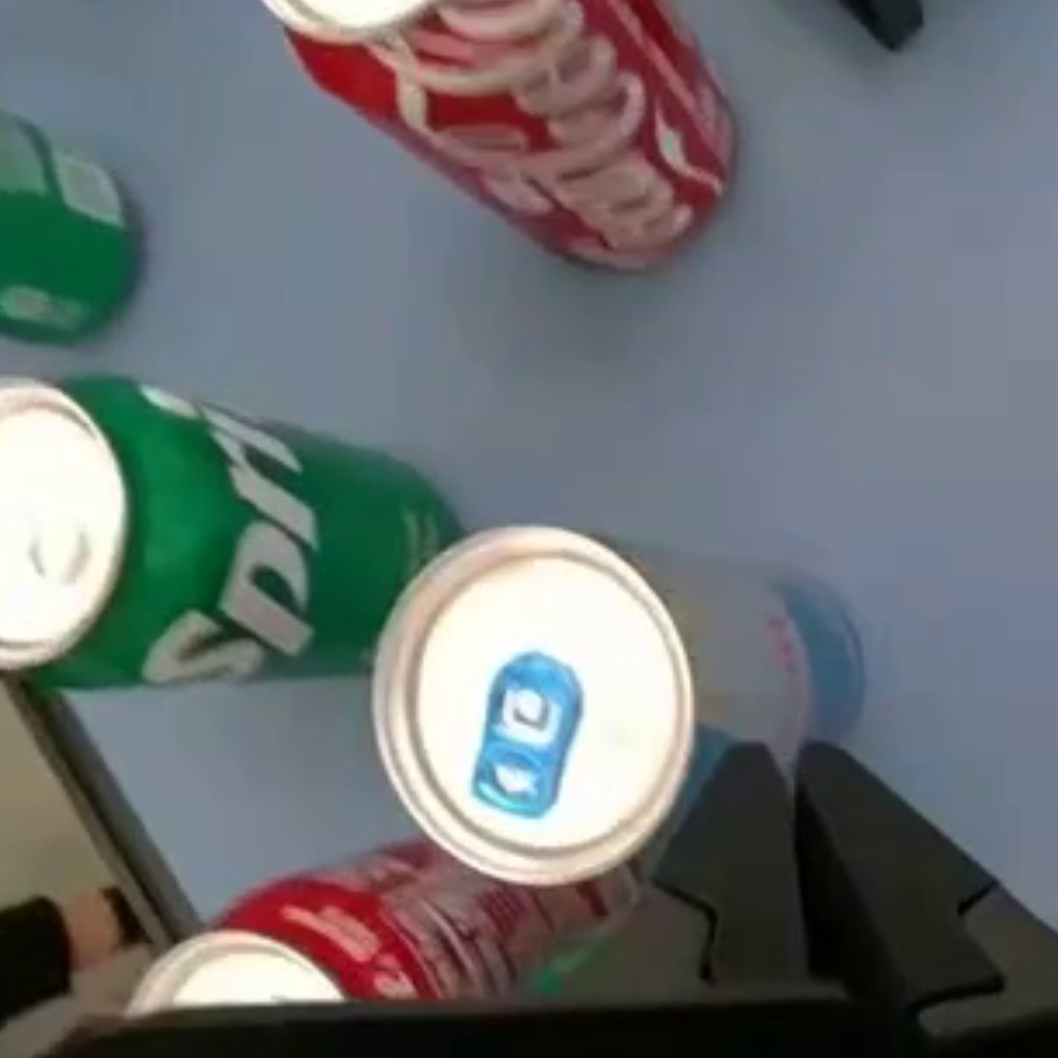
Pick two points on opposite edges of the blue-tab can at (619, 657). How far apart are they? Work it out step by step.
Actual span ~ 4.4 cm
Opposite edges: (619, 546), (619, 862)
Span in the image = 862 - 546 = 316 px
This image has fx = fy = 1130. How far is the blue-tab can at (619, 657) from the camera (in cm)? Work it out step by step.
Depth = focal length * actual span / span in the image = 1130 * 4.4 / 316 = 15.7 cm
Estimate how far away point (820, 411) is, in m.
0.277
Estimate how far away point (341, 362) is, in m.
0.328
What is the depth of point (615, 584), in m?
0.160
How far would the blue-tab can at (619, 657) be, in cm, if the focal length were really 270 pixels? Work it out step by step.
Depth = focal length * actual span / span in the image = 270 * 4.4 / 316 = 3.8 cm
